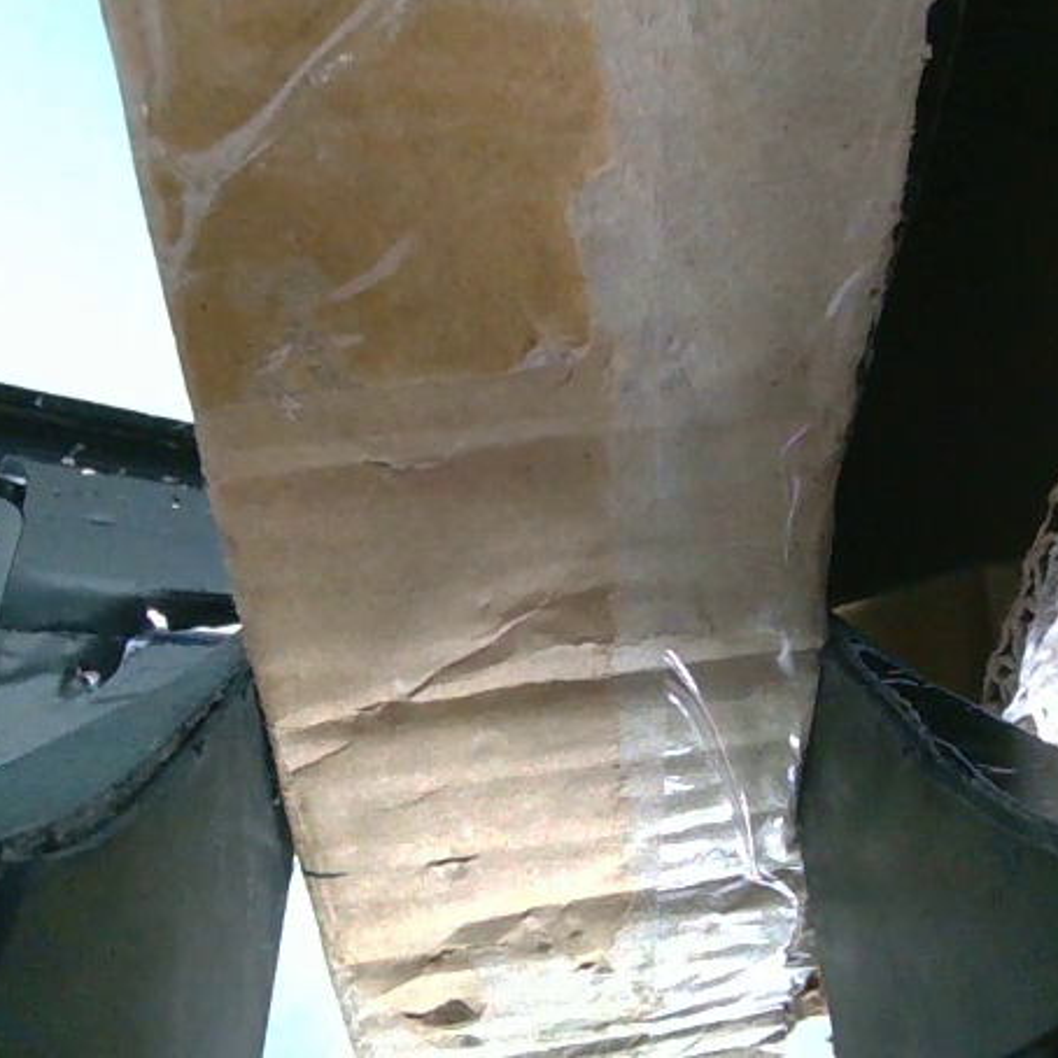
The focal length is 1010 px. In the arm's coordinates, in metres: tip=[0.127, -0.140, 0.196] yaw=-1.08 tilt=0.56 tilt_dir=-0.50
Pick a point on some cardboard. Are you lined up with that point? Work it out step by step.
Cardboard: pixel (525, 154)
Where the gripper would land: (554, 619)
Offset right in the picture ≈ -0.017 m
Offset up in the picture ≈ 0.077 m
Picture right, in the arm's axes = (cos(yaw), sin(yaw)) = (cos(-1.08), sin(-1.08)) = (0.471, -0.882)
Picture up, in the arm's axes = (-sin(yaw), cos(yaw)) = (0.882, 0.471)
Move = offset right * picture right + offset up * picture up = -0.017 * (0.471, -0.882) + 0.077 * (0.882, 0.471) = (0.060, 0.051) m
New position = tip + move = (0.127, -0.140) + (0.060, 0.051) = (0.187, -0.089) m
Length of the move = sqrt(0.060^2 + 0.051^2) = 0.079 m
Lined up (within 0.02 m)? 0.079 >= 0.02, so no
